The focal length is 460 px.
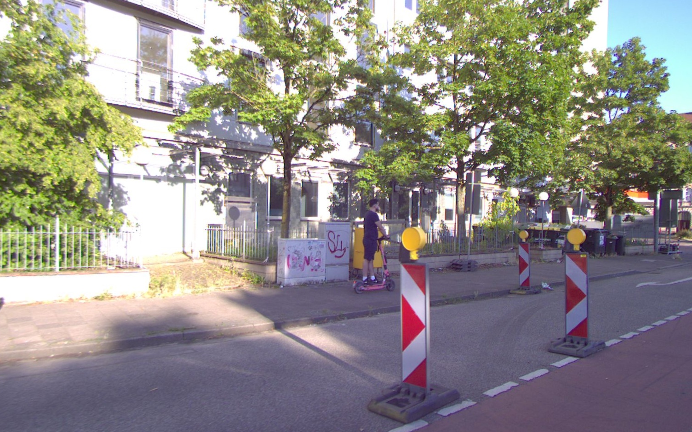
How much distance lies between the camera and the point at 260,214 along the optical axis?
52.9 feet

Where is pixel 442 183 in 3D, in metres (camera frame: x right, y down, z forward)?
(4.91, -1.62, 23.44)

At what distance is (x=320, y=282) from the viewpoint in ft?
34.3

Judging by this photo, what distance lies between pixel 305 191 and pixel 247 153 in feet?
13.0

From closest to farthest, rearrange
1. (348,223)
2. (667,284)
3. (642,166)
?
(348,223), (667,284), (642,166)

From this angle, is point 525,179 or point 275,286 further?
point 525,179

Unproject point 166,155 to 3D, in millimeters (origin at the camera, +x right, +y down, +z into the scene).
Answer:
(-5446, -1780, 13771)

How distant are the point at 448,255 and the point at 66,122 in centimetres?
1067

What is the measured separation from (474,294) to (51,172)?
866 centimetres

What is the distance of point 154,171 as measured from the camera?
1352 cm

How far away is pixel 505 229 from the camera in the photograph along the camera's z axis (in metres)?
20.2

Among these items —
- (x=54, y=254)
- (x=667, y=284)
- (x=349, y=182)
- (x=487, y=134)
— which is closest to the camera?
(x=54, y=254)

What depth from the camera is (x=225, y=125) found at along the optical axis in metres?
15.2

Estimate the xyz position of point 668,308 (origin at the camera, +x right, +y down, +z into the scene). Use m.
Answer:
(5.97, 1.64, 8.56)

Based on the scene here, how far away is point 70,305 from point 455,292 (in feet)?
24.2

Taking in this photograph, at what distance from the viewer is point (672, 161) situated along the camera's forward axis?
76.5ft

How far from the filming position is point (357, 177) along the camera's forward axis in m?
19.4

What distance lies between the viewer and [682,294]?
1035 centimetres

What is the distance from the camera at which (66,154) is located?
816cm

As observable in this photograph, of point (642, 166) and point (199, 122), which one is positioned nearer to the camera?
point (199, 122)

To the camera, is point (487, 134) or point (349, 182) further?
point (349, 182)

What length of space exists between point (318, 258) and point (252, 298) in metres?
2.49

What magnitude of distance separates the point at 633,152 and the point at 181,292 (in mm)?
21885
